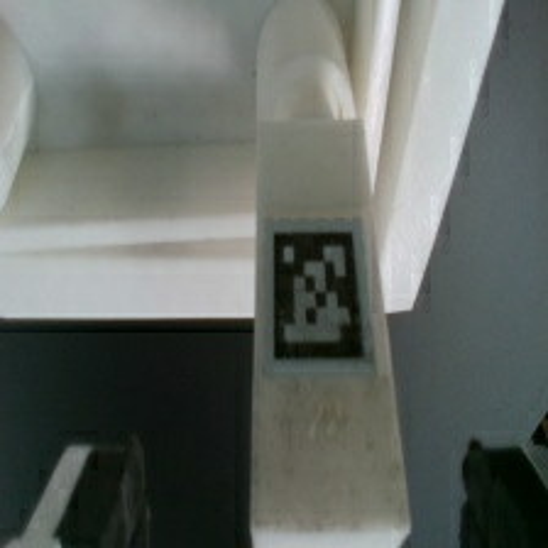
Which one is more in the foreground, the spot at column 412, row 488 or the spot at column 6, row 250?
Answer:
The spot at column 6, row 250.
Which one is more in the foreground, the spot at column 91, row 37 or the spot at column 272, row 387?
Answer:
The spot at column 272, row 387.
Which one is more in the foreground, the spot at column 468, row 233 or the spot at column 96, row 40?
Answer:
The spot at column 96, row 40.
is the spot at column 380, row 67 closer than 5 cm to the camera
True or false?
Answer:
False.
